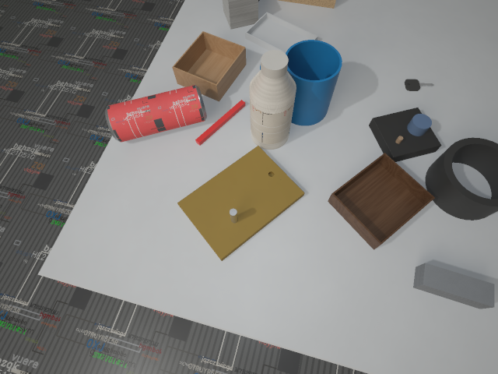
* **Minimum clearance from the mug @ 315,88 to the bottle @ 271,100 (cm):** 0.8 cm
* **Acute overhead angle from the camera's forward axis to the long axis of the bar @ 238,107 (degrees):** 45 deg
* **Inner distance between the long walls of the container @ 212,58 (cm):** 7.6 cm
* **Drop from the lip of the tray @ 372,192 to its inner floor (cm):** 2.3 cm
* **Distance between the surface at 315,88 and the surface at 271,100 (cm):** 7.3 cm
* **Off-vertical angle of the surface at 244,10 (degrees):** 0 deg
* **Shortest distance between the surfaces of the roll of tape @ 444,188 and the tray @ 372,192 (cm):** 1.3 cm
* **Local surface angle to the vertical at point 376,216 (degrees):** 90 deg
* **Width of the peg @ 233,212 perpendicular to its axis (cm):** 0.9 cm
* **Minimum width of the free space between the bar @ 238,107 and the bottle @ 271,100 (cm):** 3.4 cm
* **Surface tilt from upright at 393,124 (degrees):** 90 deg
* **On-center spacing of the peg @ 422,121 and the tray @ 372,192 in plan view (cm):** 12.6 cm
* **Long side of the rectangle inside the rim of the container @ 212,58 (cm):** 8.5 cm
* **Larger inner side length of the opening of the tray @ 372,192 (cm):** 9.3 cm
